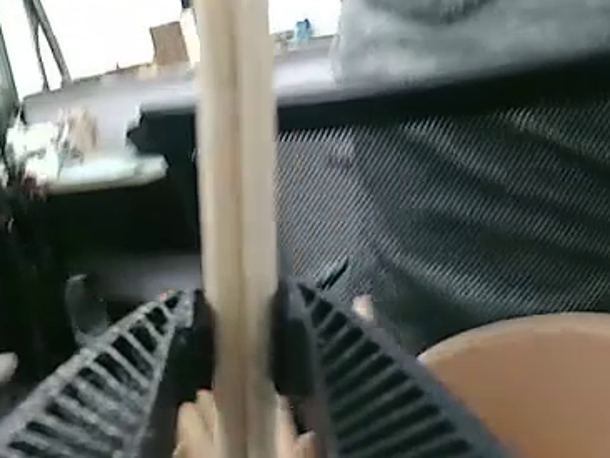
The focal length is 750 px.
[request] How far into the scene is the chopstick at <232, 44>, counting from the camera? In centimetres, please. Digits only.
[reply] 12.0
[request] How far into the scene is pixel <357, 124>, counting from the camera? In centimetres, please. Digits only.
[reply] 65.3
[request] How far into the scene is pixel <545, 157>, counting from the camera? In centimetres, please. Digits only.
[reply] 61.6
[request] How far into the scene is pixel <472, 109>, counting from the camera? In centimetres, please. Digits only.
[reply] 60.6
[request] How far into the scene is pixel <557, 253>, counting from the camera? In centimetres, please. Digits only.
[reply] 64.7
